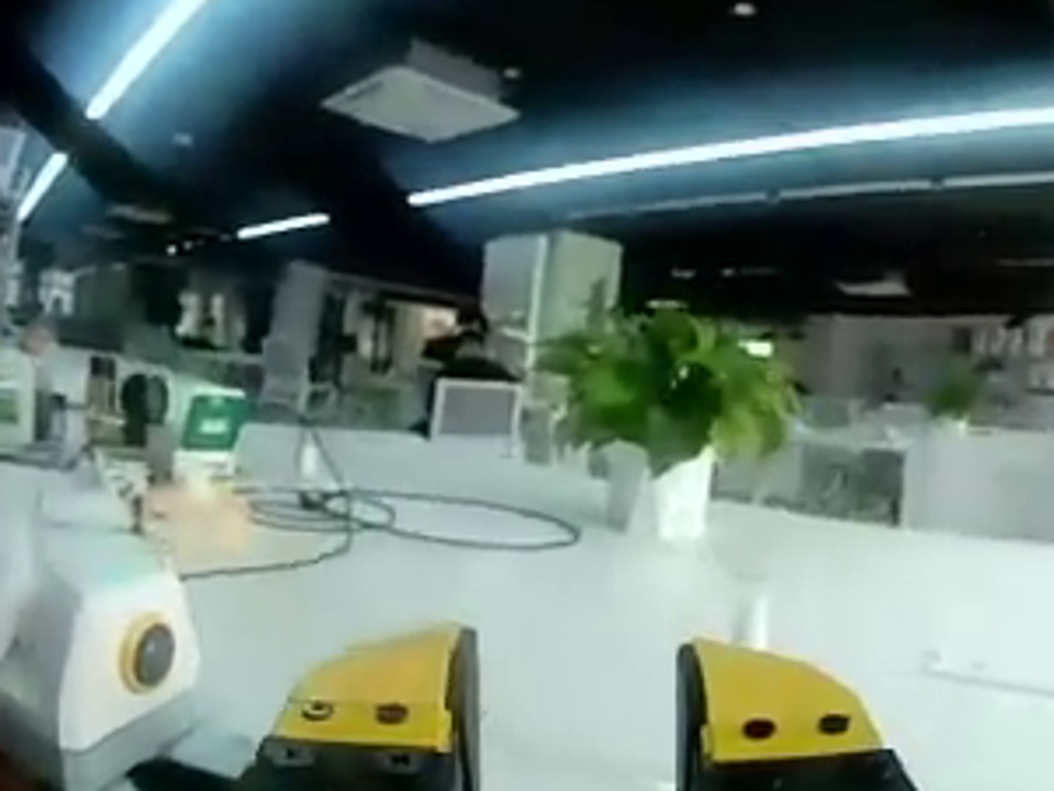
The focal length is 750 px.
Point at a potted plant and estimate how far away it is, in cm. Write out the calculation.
Position in the image: (660, 386)
Edge pixels: (608, 449), (769, 357)
Apparent size = √((769 - 608)² + (449 - 357)²) = 185 px
Actual size ≈ 24.5 cm
Depth = focal length × actual size / apparent size = 750 × 24.5 / 185 = 99.3 cm
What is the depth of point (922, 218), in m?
4.750
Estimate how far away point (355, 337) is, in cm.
510.6
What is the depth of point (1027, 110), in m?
3.278
